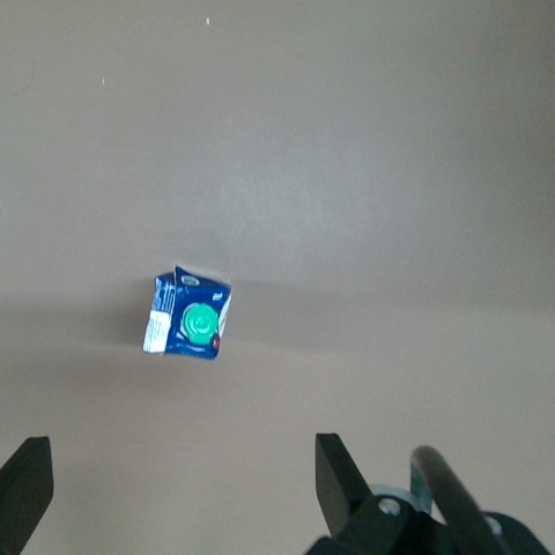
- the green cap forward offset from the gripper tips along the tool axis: 31.1 cm
